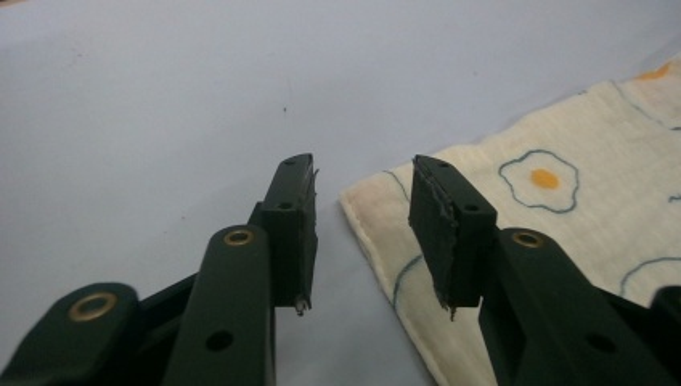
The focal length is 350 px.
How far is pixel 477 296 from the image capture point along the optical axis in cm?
7.9

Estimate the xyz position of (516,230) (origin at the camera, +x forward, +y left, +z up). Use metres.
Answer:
(0.075, -0.038, -0.008)

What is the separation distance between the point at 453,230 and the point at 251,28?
150 mm

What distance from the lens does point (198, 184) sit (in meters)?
0.127

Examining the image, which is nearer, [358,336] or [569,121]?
[358,336]

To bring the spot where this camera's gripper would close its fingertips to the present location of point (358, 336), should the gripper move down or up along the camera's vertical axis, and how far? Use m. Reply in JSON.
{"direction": "down", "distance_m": 0.037}

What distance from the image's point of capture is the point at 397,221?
0.407 ft

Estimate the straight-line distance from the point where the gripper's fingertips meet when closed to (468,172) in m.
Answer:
0.046

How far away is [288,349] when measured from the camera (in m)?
0.101

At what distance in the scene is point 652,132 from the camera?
15.2 cm

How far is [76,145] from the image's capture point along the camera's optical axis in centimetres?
13.3

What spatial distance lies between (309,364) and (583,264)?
9.9cm

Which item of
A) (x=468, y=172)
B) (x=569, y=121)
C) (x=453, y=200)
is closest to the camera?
(x=453, y=200)

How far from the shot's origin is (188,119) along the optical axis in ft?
0.467

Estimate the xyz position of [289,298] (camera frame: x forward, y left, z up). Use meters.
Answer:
(0.079, 0.011, -0.024)

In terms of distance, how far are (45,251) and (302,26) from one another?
5.68 inches

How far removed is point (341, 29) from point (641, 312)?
16.4 centimetres

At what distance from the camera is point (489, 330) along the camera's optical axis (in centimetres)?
7.4

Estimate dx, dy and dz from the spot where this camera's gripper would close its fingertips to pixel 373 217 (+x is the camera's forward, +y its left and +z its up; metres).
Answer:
(0.012, -0.002, -0.002)

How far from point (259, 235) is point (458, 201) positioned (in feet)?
0.146

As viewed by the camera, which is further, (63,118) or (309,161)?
(63,118)

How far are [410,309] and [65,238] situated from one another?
0.379 ft

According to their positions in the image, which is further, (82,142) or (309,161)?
(82,142)

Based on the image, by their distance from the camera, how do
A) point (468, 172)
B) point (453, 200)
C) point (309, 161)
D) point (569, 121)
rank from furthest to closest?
point (569, 121) → point (468, 172) → point (309, 161) → point (453, 200)

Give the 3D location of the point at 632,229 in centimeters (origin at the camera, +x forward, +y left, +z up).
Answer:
(12.8, -10.9, -1.4)

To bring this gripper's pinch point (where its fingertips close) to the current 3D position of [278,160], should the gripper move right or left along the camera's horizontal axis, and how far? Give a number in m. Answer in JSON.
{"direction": "left", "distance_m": 0.034}

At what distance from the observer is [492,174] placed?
0.136 m
